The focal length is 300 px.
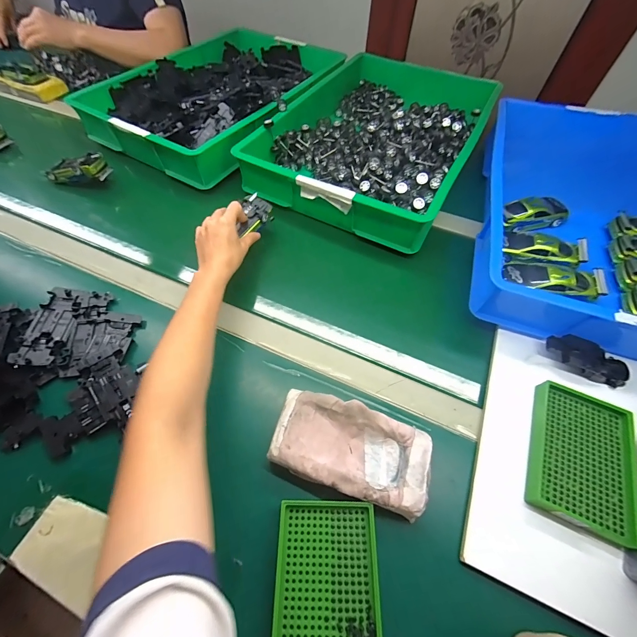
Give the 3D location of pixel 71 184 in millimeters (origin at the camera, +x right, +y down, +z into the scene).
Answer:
(-485, -264, 593)

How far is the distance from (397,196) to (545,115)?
0.45m

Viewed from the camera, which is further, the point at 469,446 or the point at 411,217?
the point at 411,217

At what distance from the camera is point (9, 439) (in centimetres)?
33.4

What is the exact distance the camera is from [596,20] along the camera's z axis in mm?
1021

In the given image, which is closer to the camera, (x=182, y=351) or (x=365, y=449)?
(x=182, y=351)

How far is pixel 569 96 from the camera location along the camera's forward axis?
1148 mm

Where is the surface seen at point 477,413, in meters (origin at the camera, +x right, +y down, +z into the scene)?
(0.195, 0.117, 0.370)

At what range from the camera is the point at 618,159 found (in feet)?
1.98

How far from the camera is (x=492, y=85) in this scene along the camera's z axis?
69.2 centimetres

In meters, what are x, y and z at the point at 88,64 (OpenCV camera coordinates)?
(-0.638, -0.704, 0.837)

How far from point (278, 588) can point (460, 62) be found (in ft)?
5.60

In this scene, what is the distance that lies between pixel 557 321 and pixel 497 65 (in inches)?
53.04

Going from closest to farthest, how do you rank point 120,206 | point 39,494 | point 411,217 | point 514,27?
1. point 39,494
2. point 411,217
3. point 120,206
4. point 514,27

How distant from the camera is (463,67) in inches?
48.53

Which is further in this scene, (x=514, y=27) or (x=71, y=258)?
(x=514, y=27)

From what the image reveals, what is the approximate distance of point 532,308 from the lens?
405 mm

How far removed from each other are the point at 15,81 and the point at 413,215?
1.03m

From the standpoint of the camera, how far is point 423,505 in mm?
291

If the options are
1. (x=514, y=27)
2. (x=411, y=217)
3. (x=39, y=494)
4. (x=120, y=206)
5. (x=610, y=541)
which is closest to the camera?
(x=610, y=541)

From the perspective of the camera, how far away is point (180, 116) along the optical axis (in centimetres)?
61.1

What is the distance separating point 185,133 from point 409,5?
44.97 inches

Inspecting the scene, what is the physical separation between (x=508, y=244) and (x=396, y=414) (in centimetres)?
32.1
